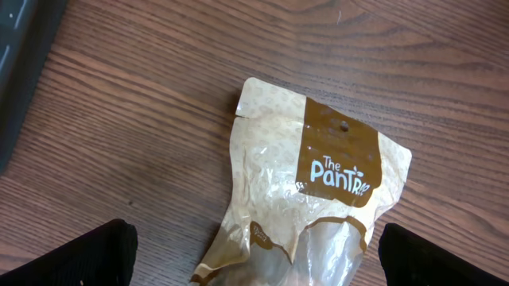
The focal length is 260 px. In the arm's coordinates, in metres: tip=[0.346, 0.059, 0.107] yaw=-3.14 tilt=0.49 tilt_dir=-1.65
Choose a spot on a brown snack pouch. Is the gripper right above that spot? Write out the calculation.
Brown snack pouch: pixel (320, 168)
Spot straight below the gripper: (248, 201)
Gap right in the picture ≈ 0.044 m
Gap up in the picture ≈ 0.022 m
Picture right, in the arm's axes = (cos(yaw), sin(yaw)) = (cos(-3.14), sin(-3.14)) = (-1.000, -0.002)
Picture up, in the arm's axes = (-sin(yaw), cos(yaw)) = (0.002, -1.000)
Move = gap right × picture right + gap up × picture up = 0.044 × (-1.000, -0.002) + 0.022 × (0.002, -1.000) = (-0.044, -0.022) m
Target = tip + move = (0.346, 0.059) + (-0.044, -0.022) = (0.302, 0.037) m
Distance to move = √((-0.044)² + (-0.022)²) = 0.049 m
Lined up (within 0.02 m)? 0.049 ≥ 0.02, so no
